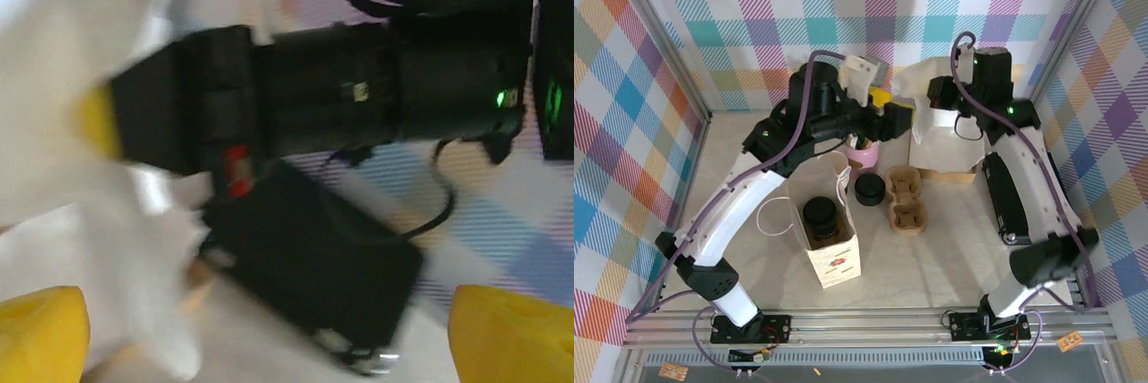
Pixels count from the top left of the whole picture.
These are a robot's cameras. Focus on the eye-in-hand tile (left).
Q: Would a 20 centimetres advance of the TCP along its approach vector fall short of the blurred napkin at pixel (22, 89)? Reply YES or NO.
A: NO
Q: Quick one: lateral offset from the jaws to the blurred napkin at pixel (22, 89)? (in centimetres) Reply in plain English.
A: With respect to the gripper tips, the lateral displacement of the blurred napkin at pixel (22, 89) is 11.7 centimetres to the left.
